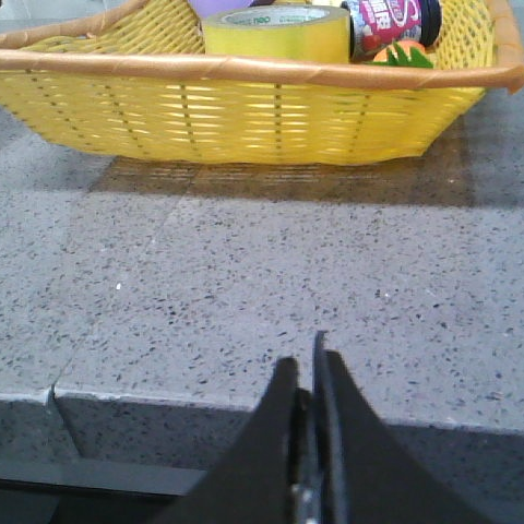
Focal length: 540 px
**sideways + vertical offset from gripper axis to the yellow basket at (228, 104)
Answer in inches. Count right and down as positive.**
(-1.6, -1.8)

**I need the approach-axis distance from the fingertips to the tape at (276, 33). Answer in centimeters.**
29.4

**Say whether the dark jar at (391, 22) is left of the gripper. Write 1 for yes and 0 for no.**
0

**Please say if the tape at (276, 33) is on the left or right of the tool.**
left

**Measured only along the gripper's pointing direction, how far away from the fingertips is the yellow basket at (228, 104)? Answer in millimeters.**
175

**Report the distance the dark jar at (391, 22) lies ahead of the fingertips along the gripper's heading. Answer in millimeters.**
389

